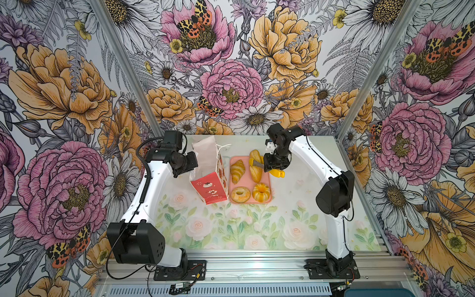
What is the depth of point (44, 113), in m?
0.539
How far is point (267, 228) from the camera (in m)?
0.867
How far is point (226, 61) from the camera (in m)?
0.905
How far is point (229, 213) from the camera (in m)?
0.911
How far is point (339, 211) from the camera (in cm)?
59.0
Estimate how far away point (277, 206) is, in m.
0.935
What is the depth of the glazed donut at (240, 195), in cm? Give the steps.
Edge pixels: (230, 195), (250, 195)
Actual size ≈ 9.7 cm
Apparent size = 250 - 230 = 20 px
Focal length ≈ 190 px
Depth = focal length * actual size / apparent size = 190 * 9.7 / 20 = 92.1 cm
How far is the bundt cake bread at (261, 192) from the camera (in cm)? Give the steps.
Edge pixels: (261, 182), (261, 202)
Actual size ≈ 10.0 cm
Apparent size = 202 - 182 = 20 px
Depth = focal length * actual size / apparent size = 190 * 10.0 / 20 = 95.0 cm
